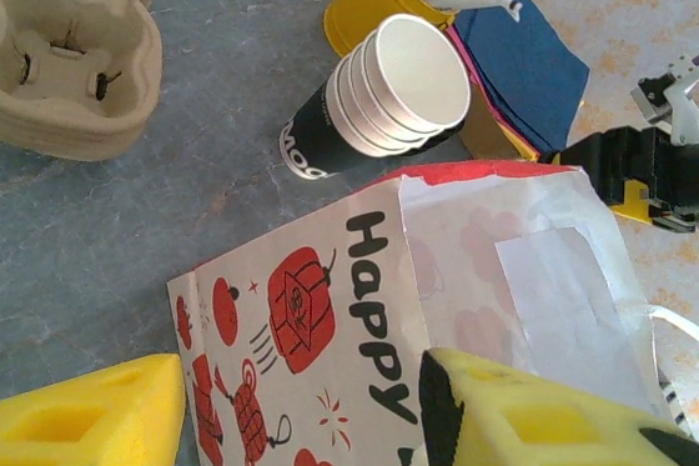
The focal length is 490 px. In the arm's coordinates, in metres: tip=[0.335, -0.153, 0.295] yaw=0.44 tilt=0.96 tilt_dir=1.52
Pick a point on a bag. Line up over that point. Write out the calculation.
Bag: pixel (303, 289)
Going straight down, the gripper lands at: (64, 378)
Offset right in the image ≈ 0.056 m
Offset up in the image ≈ 0.033 m
Image right, in the arm's axes = (cos(yaw), sin(yaw)) = (cos(0.44), sin(0.44)) = (0.905, 0.426)
Image up, in the arm's axes = (-sin(yaw), cos(yaw)) = (-0.426, 0.905)
Move = offset right × image right + offset up × image up = 0.056 × (0.905, 0.426) + 0.033 × (-0.426, 0.905) = (0.037, 0.054) m
Target = tip + move = (0.335, -0.153) + (0.037, 0.054) = (0.372, -0.099) m
Length of the move = √(0.037² + 0.054²) = 0.065 m
Lined up already (within 0.02 m)? 0.065 ≥ 0.02, so no
